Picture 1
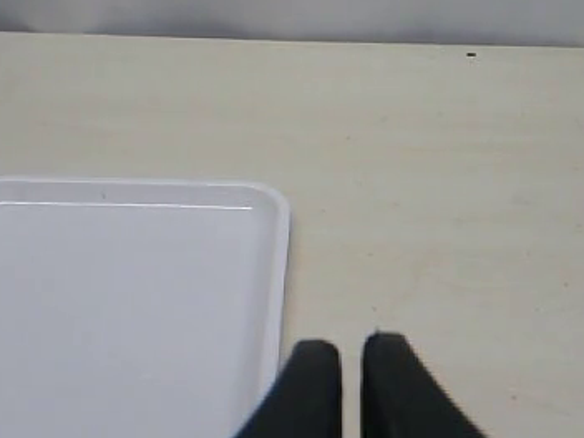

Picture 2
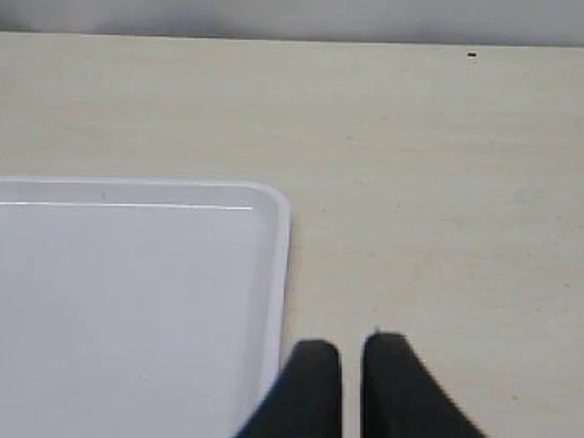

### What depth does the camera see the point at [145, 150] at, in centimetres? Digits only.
56.1

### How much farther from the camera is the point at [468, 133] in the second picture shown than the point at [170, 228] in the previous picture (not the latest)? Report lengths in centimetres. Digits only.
9.2

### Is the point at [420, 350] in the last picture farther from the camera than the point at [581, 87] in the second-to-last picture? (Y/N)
N.

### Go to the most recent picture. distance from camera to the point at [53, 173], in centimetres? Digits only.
53.7

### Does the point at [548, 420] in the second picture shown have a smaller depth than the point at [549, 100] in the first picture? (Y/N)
Y.

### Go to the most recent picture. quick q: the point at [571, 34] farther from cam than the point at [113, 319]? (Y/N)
Y.

